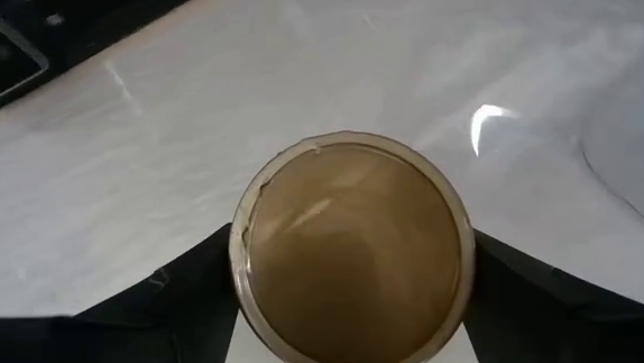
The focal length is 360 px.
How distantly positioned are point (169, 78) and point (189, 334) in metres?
0.198

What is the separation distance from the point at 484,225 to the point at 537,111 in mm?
83

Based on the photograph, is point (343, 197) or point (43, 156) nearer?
point (343, 197)

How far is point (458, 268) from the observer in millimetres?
87

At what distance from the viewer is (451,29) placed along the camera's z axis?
0.243 m

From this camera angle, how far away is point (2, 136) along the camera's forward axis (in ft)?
0.702

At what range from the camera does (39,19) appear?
7.70 inches

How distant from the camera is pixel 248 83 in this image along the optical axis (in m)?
0.227

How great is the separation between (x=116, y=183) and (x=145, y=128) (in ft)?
0.119

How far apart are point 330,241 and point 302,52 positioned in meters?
0.175

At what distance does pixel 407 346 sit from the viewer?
0.086m

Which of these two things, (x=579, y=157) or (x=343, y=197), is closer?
(x=343, y=197)

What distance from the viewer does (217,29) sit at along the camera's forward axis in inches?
9.37

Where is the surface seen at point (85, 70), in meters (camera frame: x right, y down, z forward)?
(-0.149, -0.070, 0.227)

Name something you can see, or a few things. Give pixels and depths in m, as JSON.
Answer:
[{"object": "tan-lidded jar", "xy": [351, 250], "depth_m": 0.089}]

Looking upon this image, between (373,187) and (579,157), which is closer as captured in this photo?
(373,187)

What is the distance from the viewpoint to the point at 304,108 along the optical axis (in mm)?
223

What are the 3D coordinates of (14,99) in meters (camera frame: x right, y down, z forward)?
(-0.184, -0.049, 0.215)
